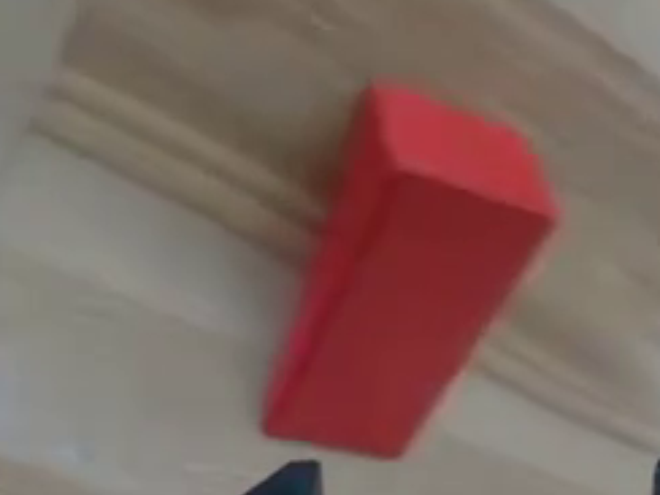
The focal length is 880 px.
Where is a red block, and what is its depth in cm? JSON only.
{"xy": [401, 263], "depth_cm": 14.1}
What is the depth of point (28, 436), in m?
0.152
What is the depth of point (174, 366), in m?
0.156
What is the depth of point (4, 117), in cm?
13.4
